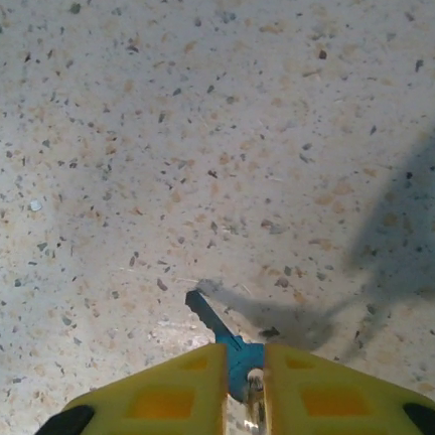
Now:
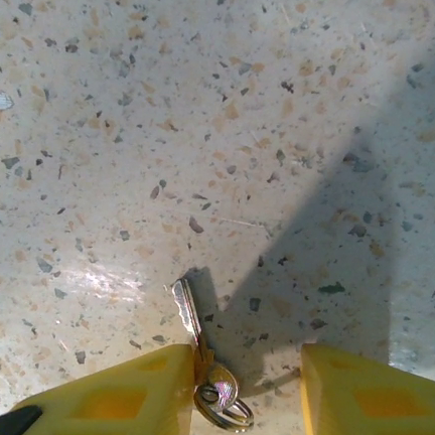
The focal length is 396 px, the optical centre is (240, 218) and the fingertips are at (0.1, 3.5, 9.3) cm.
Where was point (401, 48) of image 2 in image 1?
[291, 134]
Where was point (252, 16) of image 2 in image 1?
[182, 127]
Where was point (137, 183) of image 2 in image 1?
[120, 255]
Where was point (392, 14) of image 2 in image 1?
[280, 110]
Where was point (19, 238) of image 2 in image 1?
[50, 300]
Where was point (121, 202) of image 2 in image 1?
[111, 270]
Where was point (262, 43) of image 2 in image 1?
[191, 145]
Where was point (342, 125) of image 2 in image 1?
[256, 198]
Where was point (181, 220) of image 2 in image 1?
[151, 281]
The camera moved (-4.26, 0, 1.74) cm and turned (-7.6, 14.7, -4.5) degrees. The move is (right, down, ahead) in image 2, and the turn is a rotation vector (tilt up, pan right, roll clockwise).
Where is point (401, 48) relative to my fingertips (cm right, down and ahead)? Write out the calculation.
In image 1: (291, 134)
Lens distortion: small
With the camera's turn undone = (291, 134) rotated by (7.6, -14.7, 4.5) degrees = (198, 78)
Shift in x = 198 - 401 = -203 px
Pixels from centre = 198 - 240 = -42 px
Depth = (focal length · move right - pixels from centre · move ahead) / shift = (396 · (-4.26) - (-42) · 1.74) / (-203) = (-1686.96 - (-73.08)) / (-203) = -1613.88 / (-203) = 8.0 cm
Right of the camera = (x - centre x) · depth / focal length = (401 - 240) · 8.0 / 396 = 3.3 cm
Down from the camera = (y - centre y) · depth / focal length = (48 - 218) · 8.0 / 396 = -3.4 cm
From the fingertips = (right, down, depth) - fingertips = (3.3, -3.4, 8.0) - (0.1, 3.5, 9.3) = (3.2, -6.9, -1.3) cm
If I closed now, would that point be between the fingertips? no
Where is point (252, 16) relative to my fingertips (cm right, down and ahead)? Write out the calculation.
In image 1: (182, 127)
Lens distortion: small
With the camera's turn undone = (182, 127) rotated by (7.6, -14.7, 4.5) degrees = (77, 51)
Shift in x = 77 - 252 = -175 px
Pixels from centre = 77 - 240 = -163 px
Depth = (focal length · move right - pixels from centre · move ahead) / shift = (396 · (-4.26) - (-163) · 1.74) / (-175) = (-1686.96 - (-283.62)) / (-175) = -1403.34 / (-175) = 8.0 cm
Right of the camera = (x - centre x) · depth / focal length = (252 - 240) · 8.0 / 396 = 0.2 cm
Down from the camera = (y - centre y) · depth / focal length = (16 - 218) · 8.0 / 396 = -4.1 cm
From the fingertips = (right, down, depth) - fingertips = (0.2, -4.1, 8.0) - (0.1, 3.5, 9.3) = (0.1, -7.6, -1.3) cm
If I closed now, would that point be between the fingertips? no
